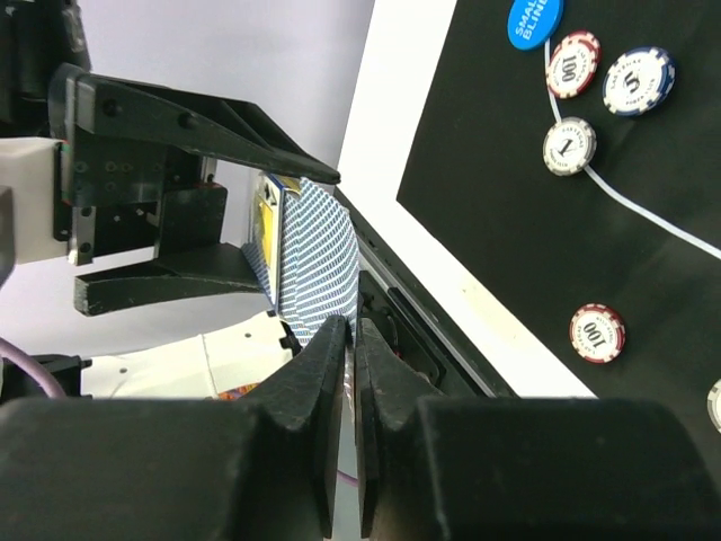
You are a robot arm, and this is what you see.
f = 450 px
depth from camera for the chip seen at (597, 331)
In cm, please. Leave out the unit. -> 31.5
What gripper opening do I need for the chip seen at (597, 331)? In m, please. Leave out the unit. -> 0.040
